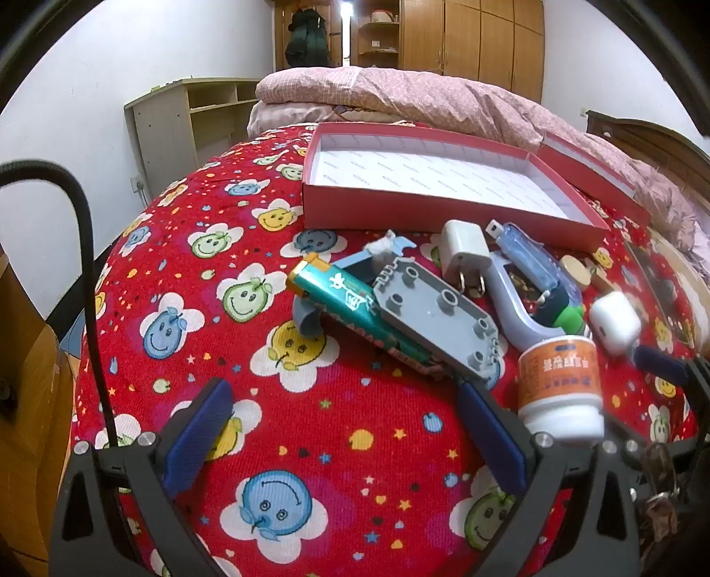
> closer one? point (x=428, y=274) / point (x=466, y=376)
point (x=466, y=376)
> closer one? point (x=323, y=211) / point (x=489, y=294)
point (x=489, y=294)
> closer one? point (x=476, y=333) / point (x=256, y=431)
point (x=256, y=431)
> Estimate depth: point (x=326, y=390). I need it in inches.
roughly 4.4 in
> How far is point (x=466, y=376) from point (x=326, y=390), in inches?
roughly 2.4 in
